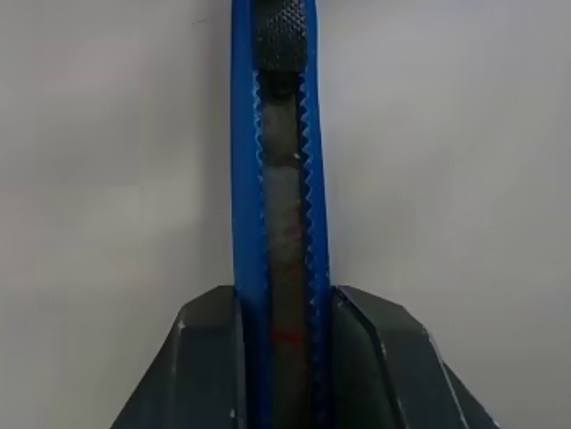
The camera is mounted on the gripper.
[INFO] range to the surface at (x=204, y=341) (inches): 2.8
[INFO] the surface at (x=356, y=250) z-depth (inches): 4.2
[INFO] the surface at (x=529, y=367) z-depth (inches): 4.0
